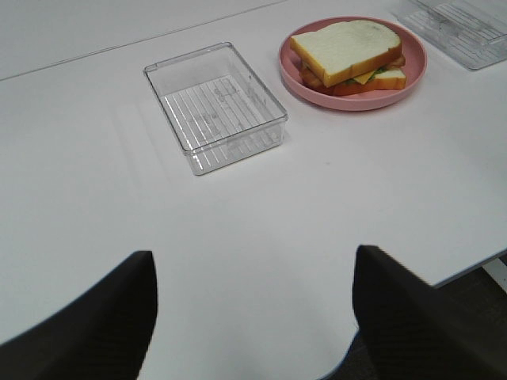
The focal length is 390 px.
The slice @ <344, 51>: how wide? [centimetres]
~13.2cm

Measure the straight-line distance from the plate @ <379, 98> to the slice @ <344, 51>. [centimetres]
~8.3cm

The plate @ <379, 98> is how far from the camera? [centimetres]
~50.7cm

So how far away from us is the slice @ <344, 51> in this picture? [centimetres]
~53.1cm

